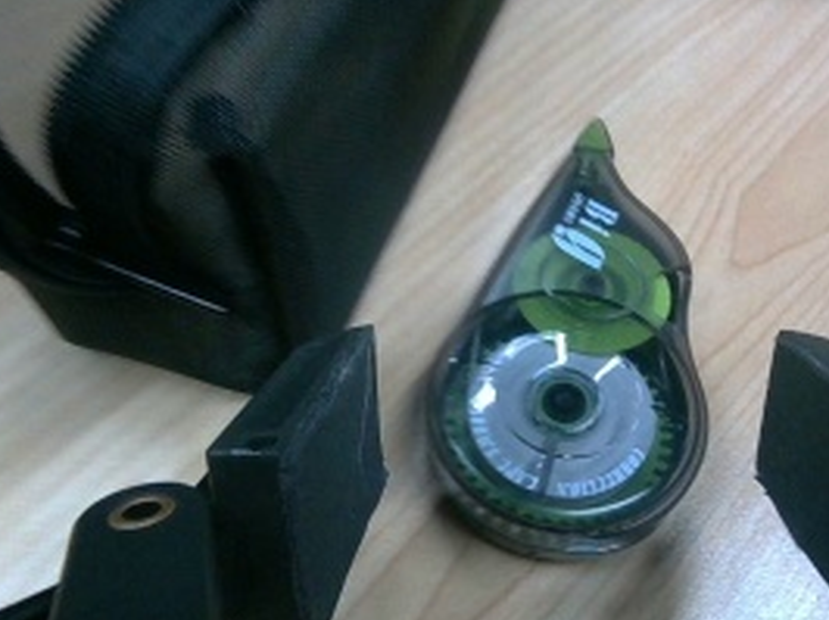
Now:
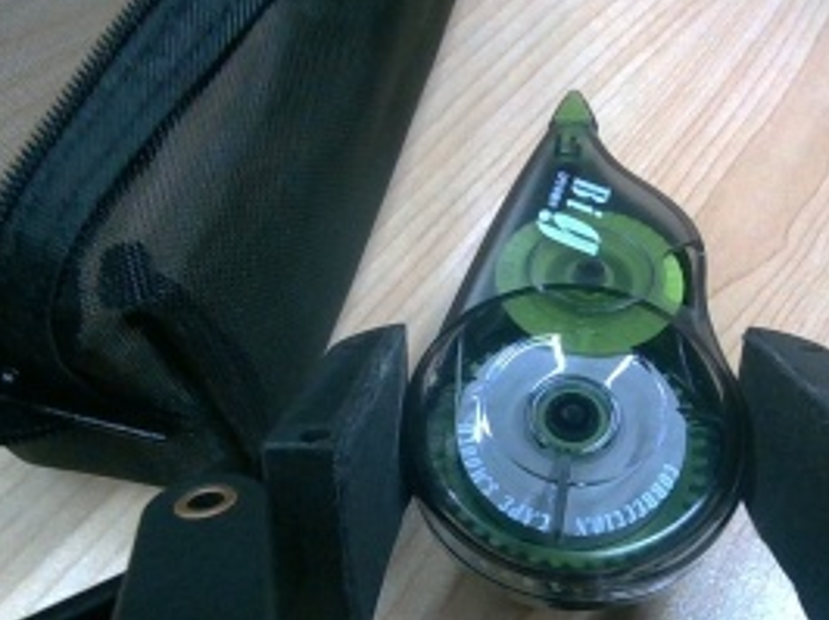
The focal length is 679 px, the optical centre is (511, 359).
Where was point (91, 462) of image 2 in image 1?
[134, 343]
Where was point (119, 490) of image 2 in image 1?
[155, 381]
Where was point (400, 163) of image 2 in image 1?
[460, 100]
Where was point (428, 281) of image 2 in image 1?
[481, 216]
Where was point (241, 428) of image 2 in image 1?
[293, 321]
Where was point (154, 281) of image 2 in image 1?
[236, 140]
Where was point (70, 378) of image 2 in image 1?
[138, 231]
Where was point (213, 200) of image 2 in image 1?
[301, 71]
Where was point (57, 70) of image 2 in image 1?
out of view
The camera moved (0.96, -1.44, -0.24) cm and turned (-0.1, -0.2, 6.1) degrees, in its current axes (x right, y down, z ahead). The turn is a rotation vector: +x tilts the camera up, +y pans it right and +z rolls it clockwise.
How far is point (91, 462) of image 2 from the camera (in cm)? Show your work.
In image 1: (134, 343)
Lens distortion: small
Without the rotation = (134, 343) rotated by (0.1, 0.2, -6.1) degrees = (137, 382)
Shift in y = 382 - 462 = -80 px
Pixels from centre = 382 - 359 = 23 px
Depth = (focal length · move down - pixels from centre · move ahead) / shift = (679 · (-1.44) - 23 · (-0.24)) / (-80) = (-977.76 - (-5.52)) / (-80) = -972.24 / (-80) = 12.2 cm
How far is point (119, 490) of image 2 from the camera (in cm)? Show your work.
In image 1: (155, 381)
Lens distortion: small
Without the rotation = (155, 381) rotated by (0.1, 0.2, -6.1) degrees = (162, 417)
Shift in y = 417 - 490 = -73 px
Pixels from centre = 417 - 359 = 58 px
Depth = (focal length · move down - pixels from centre · move ahead) / shift = (679 · (-1.44) - 58 · (-0.24)) / (-73) = (-977.76 - (-13.92)) / (-73) = -963.84 / (-73) = 13.2 cm
